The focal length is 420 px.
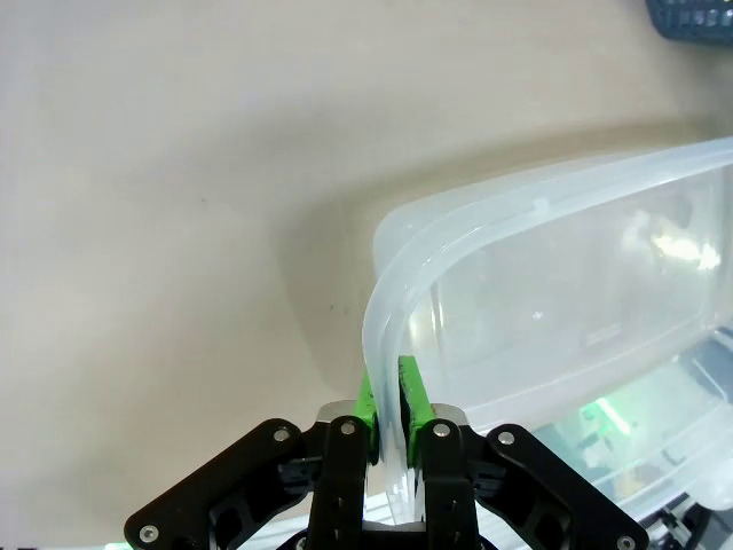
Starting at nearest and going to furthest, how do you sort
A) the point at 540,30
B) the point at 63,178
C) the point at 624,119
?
the point at 63,178 < the point at 540,30 < the point at 624,119

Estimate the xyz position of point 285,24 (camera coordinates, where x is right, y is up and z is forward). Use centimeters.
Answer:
(-3.8, 12.0, 16.7)

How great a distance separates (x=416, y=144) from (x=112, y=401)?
0.753 ft

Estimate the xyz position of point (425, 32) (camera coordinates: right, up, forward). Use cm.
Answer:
(3.0, 12.4, 18.0)

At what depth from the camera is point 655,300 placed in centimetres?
25.3

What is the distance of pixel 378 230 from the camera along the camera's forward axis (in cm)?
21.2

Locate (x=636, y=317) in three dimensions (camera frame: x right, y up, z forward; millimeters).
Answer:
(193, -26, 253)

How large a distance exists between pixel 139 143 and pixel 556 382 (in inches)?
11.17

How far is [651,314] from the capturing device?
0.842 feet

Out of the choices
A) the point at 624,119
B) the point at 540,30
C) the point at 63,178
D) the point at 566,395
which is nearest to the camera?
the point at 63,178

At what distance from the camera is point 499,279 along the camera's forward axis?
8.56 inches

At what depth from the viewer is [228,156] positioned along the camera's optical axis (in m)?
0.18

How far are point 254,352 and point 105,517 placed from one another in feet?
0.68

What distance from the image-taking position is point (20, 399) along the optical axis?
19.9cm

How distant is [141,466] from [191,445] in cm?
4.7

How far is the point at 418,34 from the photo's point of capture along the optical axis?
0.590ft

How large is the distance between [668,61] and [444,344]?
0.848ft

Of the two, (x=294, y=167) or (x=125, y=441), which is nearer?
(x=294, y=167)

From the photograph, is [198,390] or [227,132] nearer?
[227,132]

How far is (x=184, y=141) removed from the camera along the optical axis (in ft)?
0.58

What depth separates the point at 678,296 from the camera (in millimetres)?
259

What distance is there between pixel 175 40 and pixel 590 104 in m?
0.23
